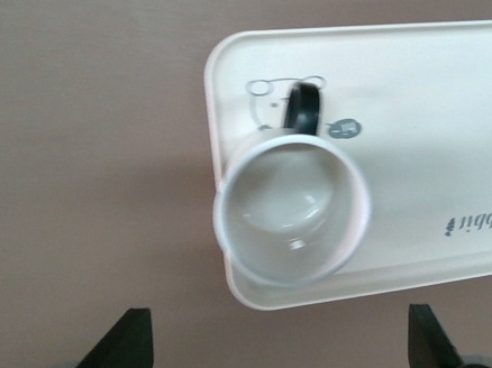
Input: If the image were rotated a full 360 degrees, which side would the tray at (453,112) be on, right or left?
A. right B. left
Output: A.
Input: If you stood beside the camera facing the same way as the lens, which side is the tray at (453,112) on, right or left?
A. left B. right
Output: B.
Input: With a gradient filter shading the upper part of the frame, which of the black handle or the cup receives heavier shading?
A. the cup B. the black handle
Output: B.
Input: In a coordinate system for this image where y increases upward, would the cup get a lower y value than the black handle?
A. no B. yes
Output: B.
